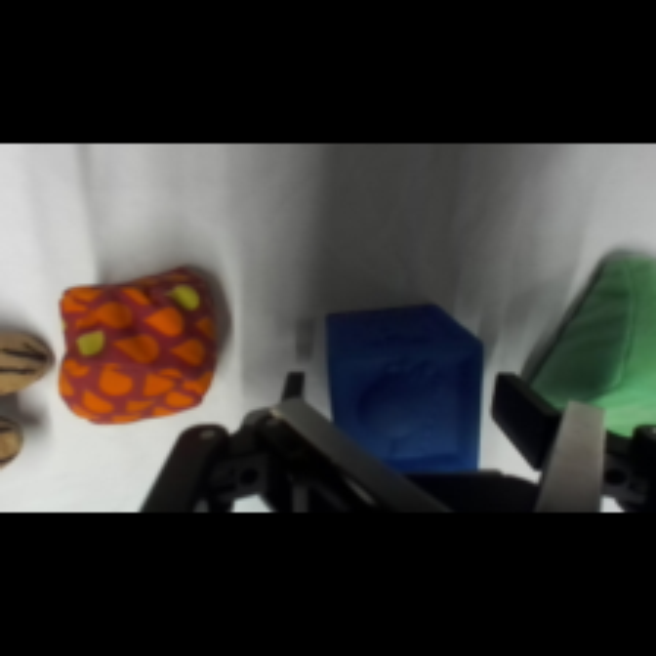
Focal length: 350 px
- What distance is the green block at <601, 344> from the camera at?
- 0.15 m
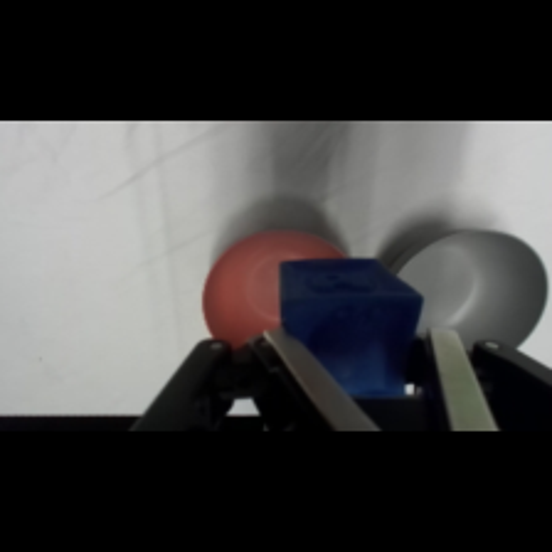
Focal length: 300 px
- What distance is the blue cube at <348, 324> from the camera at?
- 0.12 m
